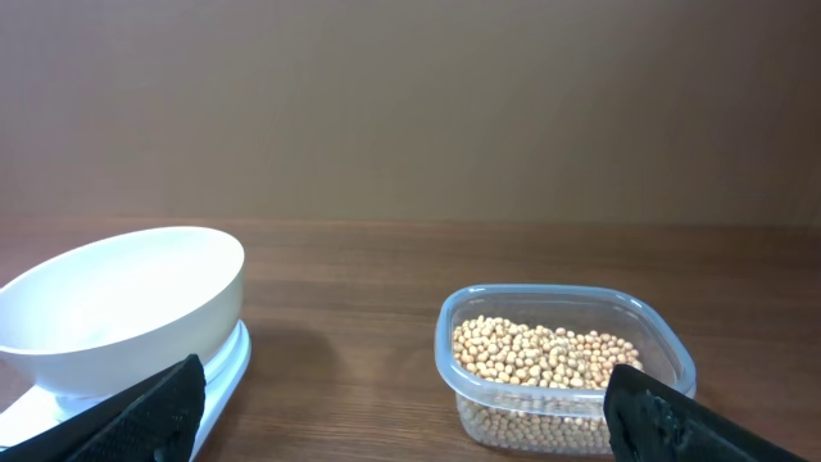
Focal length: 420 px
What's the depth to the bowl at (130,303), in centimetres?
The distance between the lens and the bowl at (130,303) is 36.3 cm.
What's the depth to the scale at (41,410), in centimetres?
The distance between the lens and the scale is 29.9 cm.
Looking at the image, how far left or right of the fingertips is the bowl at (130,303), in centimetres?
The side offset from the fingertips to the bowl at (130,303) works out to 24.5 cm left.
Up or down relative to the camera picture to get the arm pointing at the scale?
Seen from the hand camera, aiming at the scale calls for a shift down.
how far is the scale off the gripper centerline, left or right, in centimetres?
The lateral shift required before the jaws line up with the scale is 26.5 cm left.
